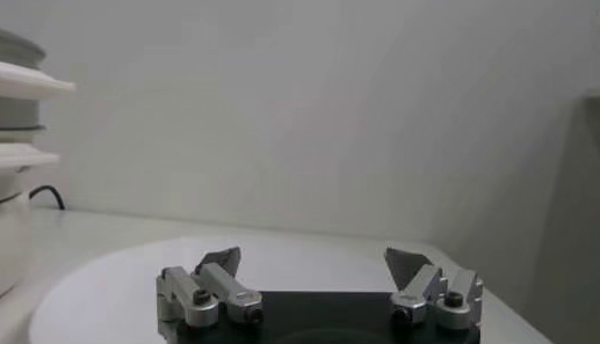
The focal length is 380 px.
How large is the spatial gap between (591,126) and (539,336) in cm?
44.6

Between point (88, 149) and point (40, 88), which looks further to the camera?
point (88, 149)

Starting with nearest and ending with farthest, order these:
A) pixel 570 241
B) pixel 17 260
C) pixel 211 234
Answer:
pixel 17 260 < pixel 211 234 < pixel 570 241

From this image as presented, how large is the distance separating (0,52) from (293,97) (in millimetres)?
400

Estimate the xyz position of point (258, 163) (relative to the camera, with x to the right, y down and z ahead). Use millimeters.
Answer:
(-69, -14, 628)

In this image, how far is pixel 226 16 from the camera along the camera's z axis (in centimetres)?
59.9

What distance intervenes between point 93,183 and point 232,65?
30.4 cm

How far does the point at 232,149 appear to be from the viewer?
62.5 centimetres

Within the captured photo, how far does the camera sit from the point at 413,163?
2.080ft

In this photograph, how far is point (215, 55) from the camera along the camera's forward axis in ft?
1.989

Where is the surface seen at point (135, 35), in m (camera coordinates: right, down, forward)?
(-0.264, -0.220, 0.601)

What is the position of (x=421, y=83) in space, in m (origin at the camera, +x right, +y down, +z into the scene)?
(0.199, -0.144, 0.618)

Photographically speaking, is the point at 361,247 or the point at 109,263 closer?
the point at 109,263

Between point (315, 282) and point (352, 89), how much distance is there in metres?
0.329

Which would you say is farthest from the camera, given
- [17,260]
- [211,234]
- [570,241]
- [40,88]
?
[570,241]

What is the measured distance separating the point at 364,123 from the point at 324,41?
0.148 m

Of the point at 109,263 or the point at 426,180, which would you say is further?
the point at 426,180

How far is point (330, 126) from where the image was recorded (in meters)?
0.623

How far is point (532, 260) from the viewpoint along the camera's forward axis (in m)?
0.658

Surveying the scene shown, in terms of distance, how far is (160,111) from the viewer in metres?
0.615

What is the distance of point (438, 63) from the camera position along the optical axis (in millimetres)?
614

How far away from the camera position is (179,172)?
627 mm

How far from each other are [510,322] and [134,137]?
1.890ft
